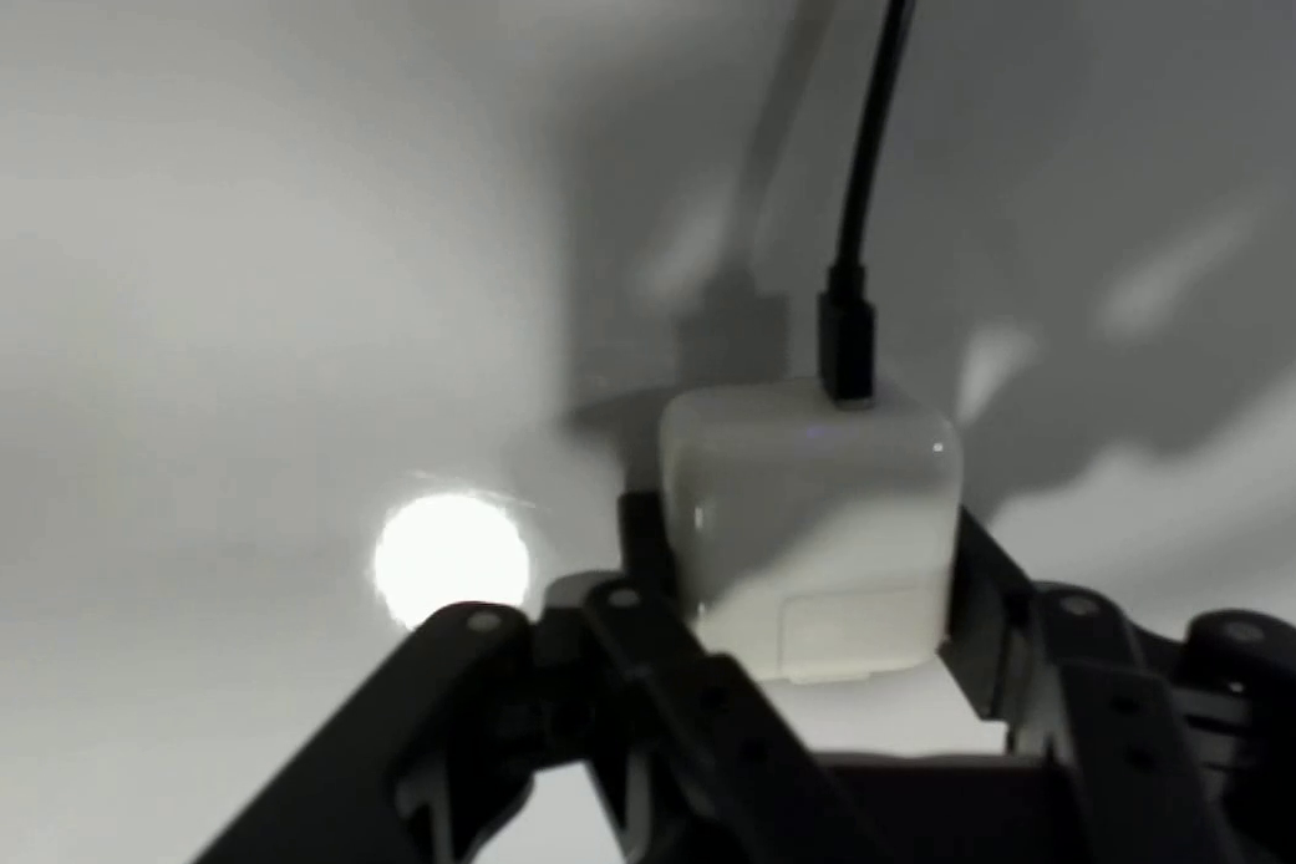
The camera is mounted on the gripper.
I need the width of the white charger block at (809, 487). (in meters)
about 0.045 m
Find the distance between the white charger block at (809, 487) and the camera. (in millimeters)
about 138 mm
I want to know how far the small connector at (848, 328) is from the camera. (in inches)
about 5.5 in
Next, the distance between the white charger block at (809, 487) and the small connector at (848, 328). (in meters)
about 0.025 m
